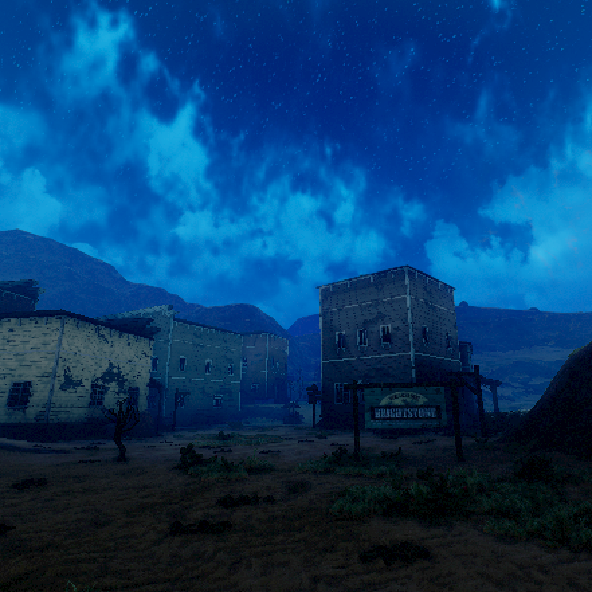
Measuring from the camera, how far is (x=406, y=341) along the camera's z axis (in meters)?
29.3

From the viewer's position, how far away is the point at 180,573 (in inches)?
169

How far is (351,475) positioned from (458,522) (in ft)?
14.9

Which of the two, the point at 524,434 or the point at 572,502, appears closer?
the point at 572,502

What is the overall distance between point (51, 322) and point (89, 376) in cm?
426

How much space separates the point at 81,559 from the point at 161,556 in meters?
0.83

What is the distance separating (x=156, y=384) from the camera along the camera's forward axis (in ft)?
119

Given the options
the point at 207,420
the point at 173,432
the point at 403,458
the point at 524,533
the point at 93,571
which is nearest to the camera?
the point at 93,571

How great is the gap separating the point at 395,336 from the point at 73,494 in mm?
24145

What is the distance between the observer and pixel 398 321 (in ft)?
98.3

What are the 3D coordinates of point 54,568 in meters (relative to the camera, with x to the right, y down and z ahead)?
(-2.34, 2.66, 4.52)

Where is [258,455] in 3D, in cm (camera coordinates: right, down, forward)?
(-119, 533, 1481)

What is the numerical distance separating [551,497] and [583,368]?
7.92 metres

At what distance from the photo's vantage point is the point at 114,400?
3115 centimetres

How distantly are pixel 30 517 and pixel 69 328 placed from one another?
22554mm

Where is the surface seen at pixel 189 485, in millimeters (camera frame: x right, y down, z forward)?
(-2176, 3954, 9397)

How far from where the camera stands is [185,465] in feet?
38.2

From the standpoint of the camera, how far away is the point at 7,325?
90.3 feet

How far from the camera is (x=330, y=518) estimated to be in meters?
6.14

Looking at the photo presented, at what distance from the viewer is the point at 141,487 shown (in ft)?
30.1

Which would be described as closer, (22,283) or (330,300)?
(330,300)

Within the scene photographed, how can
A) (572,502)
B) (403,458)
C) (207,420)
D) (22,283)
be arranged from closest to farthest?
(572,502)
(403,458)
(22,283)
(207,420)
